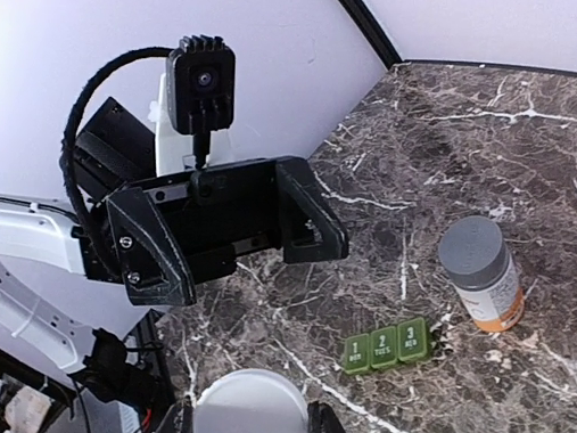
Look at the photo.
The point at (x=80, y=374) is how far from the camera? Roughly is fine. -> approx. 44 cm
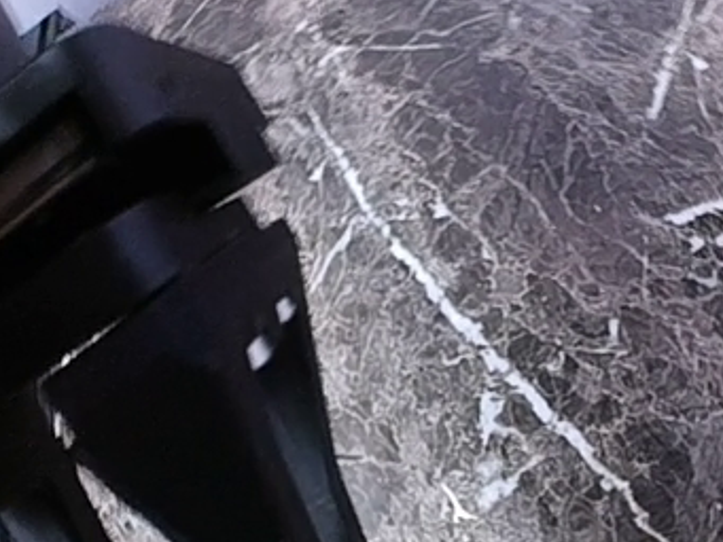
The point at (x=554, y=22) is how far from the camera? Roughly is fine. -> approx. 35 cm
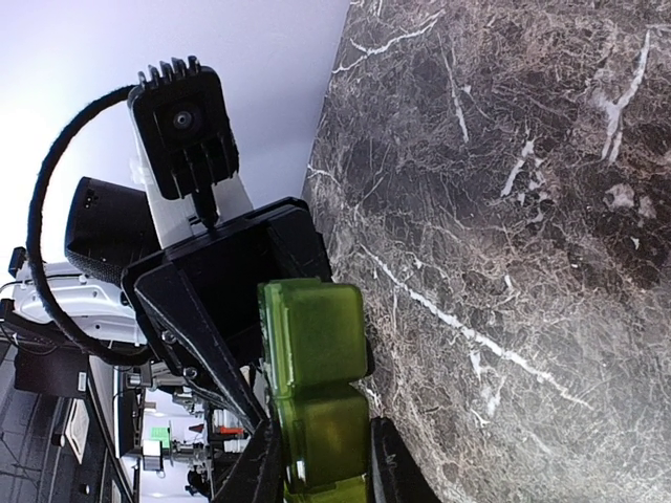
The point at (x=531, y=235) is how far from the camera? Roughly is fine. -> approx. 18 cm
